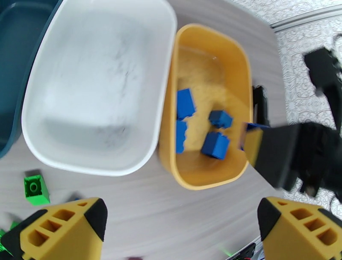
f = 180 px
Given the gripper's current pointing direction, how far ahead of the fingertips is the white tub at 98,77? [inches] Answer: 7.0 inches
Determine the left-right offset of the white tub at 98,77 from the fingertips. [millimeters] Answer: 110 millimeters left
